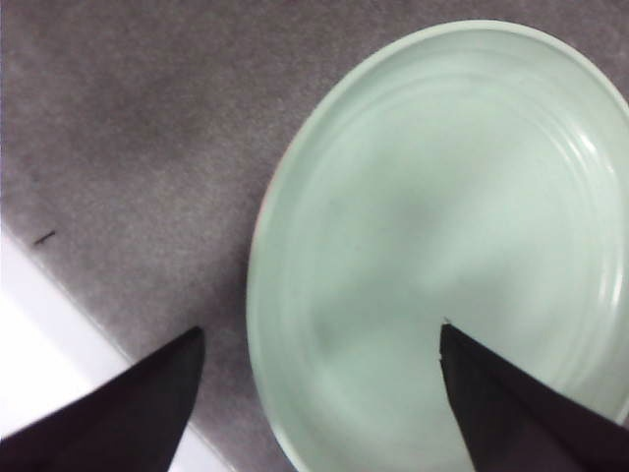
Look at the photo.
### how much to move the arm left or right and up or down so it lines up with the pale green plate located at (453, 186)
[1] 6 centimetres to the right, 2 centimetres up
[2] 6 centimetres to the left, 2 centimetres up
1

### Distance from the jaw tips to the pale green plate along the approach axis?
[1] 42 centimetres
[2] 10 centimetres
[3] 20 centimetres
2

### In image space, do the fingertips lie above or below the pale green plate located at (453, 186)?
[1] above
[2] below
2

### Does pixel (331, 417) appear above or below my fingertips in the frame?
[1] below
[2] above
1

